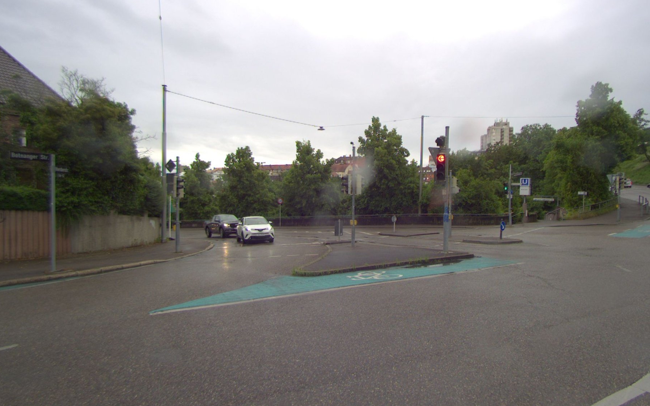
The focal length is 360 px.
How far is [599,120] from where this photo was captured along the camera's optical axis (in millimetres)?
31742

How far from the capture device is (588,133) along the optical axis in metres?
32.8

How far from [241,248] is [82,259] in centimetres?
596

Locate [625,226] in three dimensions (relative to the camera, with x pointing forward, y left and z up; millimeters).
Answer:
(19556, -16949, -1286)

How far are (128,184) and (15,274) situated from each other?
8.27 m

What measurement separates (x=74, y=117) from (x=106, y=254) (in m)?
4.73

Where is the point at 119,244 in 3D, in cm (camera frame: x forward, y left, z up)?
(1637, 928, -182)

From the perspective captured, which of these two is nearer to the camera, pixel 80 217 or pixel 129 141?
pixel 80 217

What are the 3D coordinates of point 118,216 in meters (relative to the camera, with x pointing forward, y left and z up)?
(16.21, 9.25, -0.60)

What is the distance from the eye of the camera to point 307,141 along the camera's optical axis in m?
40.8

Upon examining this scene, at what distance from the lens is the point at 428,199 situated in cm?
3074

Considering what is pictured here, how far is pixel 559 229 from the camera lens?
19726 mm

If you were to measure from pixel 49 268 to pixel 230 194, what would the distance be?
1398 inches

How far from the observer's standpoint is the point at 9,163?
59.6 feet

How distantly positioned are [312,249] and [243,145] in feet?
112

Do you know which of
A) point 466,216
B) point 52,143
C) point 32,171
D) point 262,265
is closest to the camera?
point 262,265

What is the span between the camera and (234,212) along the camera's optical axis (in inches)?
1787

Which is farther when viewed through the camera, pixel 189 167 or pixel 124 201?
pixel 189 167

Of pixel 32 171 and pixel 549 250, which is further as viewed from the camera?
pixel 32 171

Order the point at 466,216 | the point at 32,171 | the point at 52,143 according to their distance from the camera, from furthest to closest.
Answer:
the point at 466,216, the point at 32,171, the point at 52,143

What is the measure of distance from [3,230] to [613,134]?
41.9m

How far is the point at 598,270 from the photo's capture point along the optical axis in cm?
811

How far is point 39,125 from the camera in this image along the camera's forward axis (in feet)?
38.4
